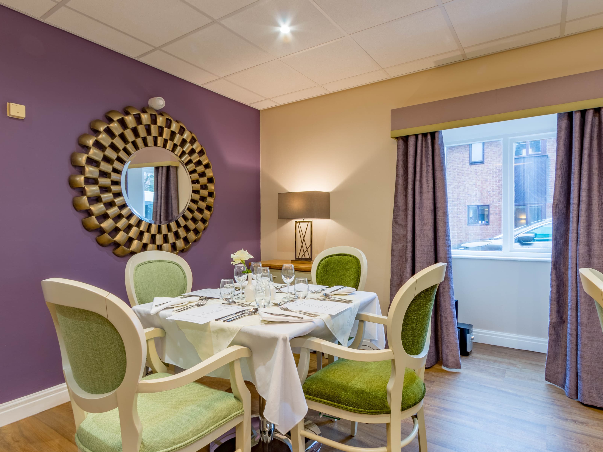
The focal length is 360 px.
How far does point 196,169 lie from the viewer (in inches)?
139

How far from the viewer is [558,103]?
2.65m

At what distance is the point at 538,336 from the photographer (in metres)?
3.40

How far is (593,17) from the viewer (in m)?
2.43

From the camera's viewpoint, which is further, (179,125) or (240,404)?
(179,125)

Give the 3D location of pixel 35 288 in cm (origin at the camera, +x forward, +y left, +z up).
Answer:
(248, 182, -42)

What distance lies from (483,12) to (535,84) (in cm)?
78

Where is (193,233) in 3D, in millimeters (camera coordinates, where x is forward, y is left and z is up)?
(3494, 1046, -76)

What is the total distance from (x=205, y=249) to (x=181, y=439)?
2.50m

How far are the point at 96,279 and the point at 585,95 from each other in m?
3.89

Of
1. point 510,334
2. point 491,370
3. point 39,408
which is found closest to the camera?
point 39,408

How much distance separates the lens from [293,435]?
1.59m

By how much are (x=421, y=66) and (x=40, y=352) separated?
3749 millimetres

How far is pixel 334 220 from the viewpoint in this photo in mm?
3869

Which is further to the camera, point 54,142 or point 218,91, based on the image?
point 218,91

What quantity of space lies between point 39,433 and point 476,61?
13.7 feet

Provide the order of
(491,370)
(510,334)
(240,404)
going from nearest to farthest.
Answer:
(240,404) → (491,370) → (510,334)

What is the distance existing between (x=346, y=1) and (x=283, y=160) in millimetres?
2144

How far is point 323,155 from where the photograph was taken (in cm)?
392

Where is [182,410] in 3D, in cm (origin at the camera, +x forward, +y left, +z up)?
(140, 46, -72)

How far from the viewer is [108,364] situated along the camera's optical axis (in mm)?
1210

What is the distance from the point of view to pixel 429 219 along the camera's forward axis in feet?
10.4

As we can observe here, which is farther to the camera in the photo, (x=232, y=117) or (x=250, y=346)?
(x=232, y=117)
